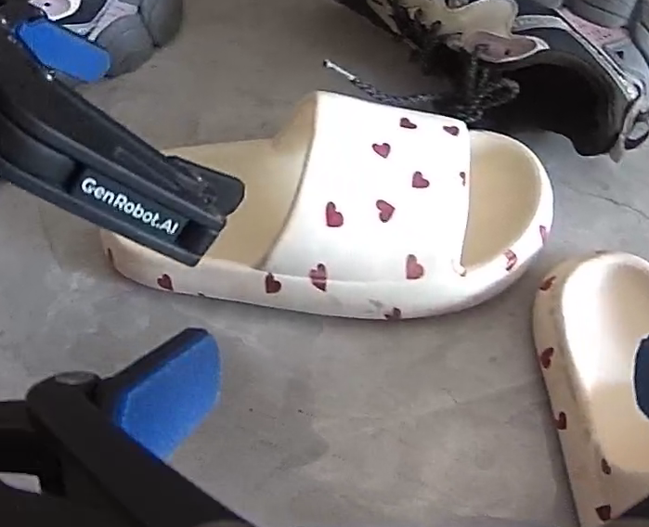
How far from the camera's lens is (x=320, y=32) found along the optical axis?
488 millimetres

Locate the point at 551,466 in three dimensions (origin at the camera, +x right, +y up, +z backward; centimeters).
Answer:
(11.3, -10.8, -33.8)

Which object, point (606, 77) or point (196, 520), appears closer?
point (196, 520)

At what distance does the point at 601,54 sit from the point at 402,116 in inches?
4.80

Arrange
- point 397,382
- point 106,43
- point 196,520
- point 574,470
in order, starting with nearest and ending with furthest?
point 196,520, point 574,470, point 397,382, point 106,43

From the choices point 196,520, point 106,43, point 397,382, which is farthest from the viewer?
point 106,43

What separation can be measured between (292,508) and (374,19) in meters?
0.306

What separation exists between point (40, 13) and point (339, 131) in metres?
0.221

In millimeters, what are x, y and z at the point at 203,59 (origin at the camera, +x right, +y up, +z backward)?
(-90, 144, -485)

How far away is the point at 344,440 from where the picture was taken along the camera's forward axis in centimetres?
35.7

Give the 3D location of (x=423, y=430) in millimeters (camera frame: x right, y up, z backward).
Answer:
(50, -88, -355)

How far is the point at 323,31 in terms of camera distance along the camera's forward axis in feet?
1.600

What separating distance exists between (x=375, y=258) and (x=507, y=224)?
0.252 feet

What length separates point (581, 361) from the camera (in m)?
0.325

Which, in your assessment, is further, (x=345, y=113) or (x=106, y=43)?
(x=106, y=43)

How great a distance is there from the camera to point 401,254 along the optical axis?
347 millimetres

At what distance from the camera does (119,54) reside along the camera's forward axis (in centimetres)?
46.8

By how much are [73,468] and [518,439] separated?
0.308 m

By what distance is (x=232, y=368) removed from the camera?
14.98 inches

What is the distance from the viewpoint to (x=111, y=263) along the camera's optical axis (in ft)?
1.368

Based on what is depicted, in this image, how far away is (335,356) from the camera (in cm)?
37.8

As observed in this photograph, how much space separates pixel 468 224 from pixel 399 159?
5.4 cm
